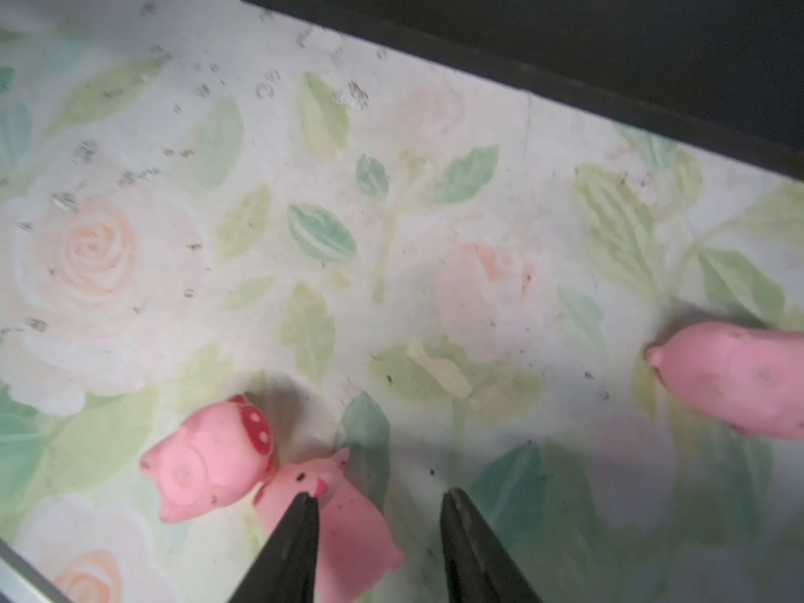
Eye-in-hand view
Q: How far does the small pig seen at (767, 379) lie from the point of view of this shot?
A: 4.1 inches
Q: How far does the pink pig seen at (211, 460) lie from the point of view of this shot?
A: 4.4 inches
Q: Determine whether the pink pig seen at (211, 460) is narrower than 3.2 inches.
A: yes
